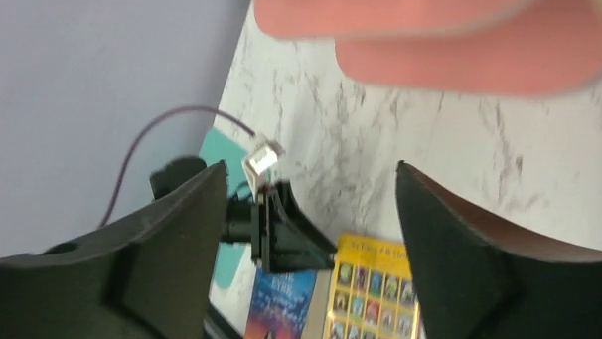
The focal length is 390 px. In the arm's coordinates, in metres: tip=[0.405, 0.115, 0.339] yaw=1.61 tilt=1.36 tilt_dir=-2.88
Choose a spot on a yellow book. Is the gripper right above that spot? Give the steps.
Yellow book: at (374, 307)
Spot straight below the gripper: (558, 236)
Offset right in the image ≈ -0.224 m
Offset up in the image ≈ -0.068 m
Image right, in the arm's axes = (cos(yaw), sin(yaw)) = (cos(1.61), sin(1.61)) = (-0.039, 0.999)
Image up, in the arm's axes = (-sin(yaw), cos(yaw)) = (-0.999, -0.039)
Move = offset right × image right + offset up × image up = -0.224 × (-0.039, 0.999) + (-0.068) × (-0.999, -0.039) = (0.077, -0.221) m
Target = tip + move = (0.405, 0.115) + (0.077, -0.221) = (0.482, -0.106) m
Distance to move = √(0.077² + (-0.221)²) = 0.234 m
Lined up (within 0.02 m)? 0.234 ≥ 0.02, so no
